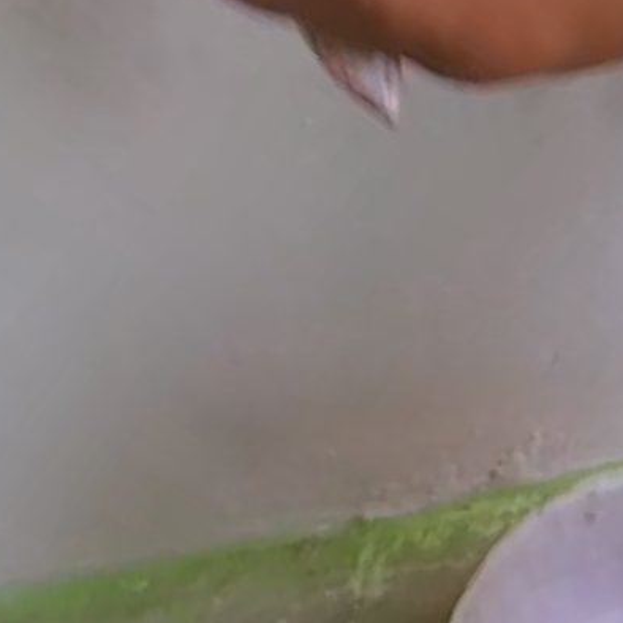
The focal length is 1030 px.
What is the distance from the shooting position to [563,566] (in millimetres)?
579

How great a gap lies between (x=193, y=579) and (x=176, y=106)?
361 millimetres

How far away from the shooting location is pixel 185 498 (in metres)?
0.637

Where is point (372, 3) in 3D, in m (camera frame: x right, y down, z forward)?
(0.014, -0.068, 0.225)

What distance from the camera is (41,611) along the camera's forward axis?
2.199 ft

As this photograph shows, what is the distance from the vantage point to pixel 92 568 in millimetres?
670

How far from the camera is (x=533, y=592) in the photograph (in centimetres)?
56.9

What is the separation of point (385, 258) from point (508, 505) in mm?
259

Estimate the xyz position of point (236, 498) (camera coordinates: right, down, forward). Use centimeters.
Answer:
(-4.6, 11.6, 64.8)

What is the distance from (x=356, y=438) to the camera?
63.2 cm

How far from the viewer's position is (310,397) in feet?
1.941

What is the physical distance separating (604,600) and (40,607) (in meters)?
0.352

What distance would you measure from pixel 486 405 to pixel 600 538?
10.4cm

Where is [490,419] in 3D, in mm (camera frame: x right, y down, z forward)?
(114, 68, 643)

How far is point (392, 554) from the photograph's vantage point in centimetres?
68.7

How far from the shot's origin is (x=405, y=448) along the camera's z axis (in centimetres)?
64.9
